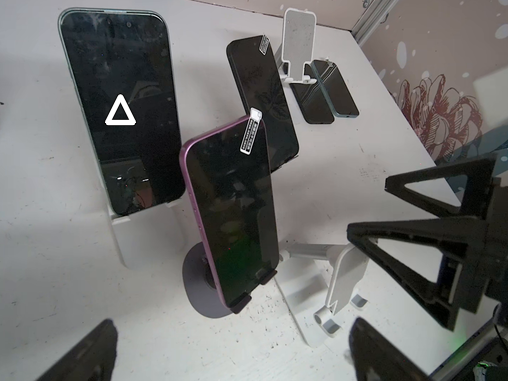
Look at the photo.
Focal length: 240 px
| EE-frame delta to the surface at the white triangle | Left by 8.2 cm, then up by 5.8 cm, then forward by 13.0 cm. |
